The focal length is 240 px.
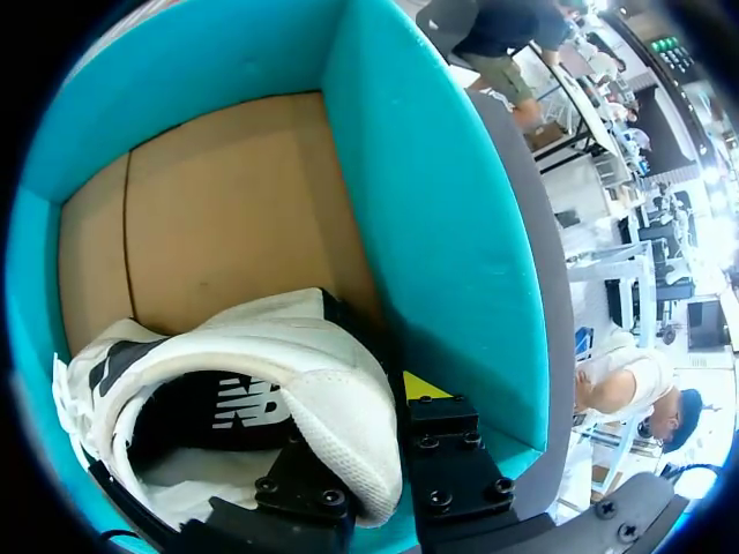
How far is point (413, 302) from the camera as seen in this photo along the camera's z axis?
142 mm

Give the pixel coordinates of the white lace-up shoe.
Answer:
[231, 381]

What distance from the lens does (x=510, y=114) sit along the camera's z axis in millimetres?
297

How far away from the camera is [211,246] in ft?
0.479

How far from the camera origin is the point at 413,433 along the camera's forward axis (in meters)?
0.073

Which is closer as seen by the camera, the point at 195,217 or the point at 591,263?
the point at 195,217

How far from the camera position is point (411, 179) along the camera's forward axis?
0.353 feet

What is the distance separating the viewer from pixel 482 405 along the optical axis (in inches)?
3.99

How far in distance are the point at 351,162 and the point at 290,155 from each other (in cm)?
5.5

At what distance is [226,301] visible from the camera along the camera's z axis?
0.149 meters

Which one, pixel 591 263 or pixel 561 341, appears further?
pixel 591 263

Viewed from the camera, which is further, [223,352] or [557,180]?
[557,180]

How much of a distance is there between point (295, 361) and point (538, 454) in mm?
106

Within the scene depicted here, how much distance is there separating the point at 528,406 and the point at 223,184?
23.6 cm

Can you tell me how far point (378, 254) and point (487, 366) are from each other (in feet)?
0.352

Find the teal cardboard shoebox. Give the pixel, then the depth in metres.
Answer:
[439,208], 0.096 metres

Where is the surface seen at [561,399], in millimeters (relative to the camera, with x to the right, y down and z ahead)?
(306, 202, 305)

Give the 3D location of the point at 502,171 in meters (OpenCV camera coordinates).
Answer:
(0.039, -0.037, 0.068)

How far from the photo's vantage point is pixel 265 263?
0.161 metres
